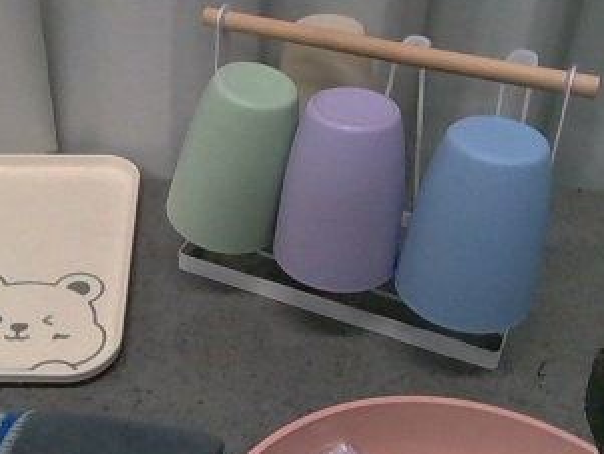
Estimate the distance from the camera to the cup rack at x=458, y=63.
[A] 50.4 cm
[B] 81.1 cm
[A]
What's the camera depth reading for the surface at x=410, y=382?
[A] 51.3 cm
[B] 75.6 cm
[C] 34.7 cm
[A]
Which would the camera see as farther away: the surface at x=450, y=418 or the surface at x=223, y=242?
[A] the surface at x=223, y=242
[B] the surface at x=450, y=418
[A]
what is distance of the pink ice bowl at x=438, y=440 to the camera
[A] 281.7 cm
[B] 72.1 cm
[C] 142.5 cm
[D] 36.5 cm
[D]
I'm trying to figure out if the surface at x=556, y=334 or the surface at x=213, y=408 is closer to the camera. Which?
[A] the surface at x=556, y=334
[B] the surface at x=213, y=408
[B]
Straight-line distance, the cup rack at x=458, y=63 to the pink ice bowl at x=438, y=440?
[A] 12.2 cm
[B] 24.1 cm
[B]
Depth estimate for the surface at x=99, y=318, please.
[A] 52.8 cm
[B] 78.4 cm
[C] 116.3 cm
[A]
